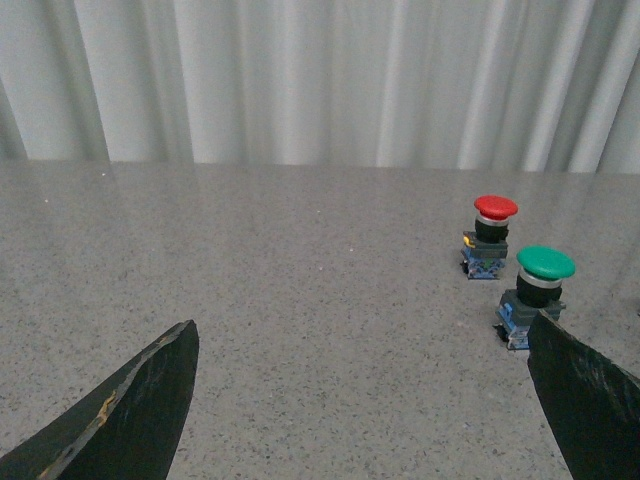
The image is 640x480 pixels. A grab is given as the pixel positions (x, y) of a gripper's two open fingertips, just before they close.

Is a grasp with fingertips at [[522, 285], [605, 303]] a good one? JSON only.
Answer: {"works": false, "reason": "finger_hits_object"}

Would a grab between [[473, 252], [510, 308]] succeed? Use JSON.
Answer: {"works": false, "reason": "slips"}

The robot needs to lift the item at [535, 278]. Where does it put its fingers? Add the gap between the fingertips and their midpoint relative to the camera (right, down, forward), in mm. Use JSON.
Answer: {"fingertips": [[494, 279], [579, 306]], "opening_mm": 60, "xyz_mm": [162, 35, 298]}

